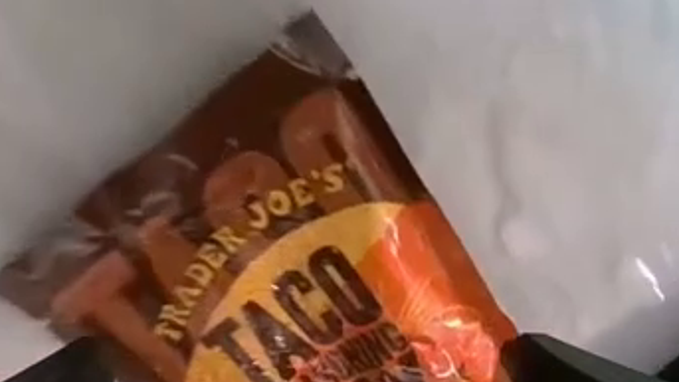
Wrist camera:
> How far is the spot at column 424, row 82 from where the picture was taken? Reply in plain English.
Approximately 13.6 cm.
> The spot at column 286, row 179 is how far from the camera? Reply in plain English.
Roughly 12.5 cm from the viewpoint.
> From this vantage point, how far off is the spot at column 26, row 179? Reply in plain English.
That's 12.0 cm.
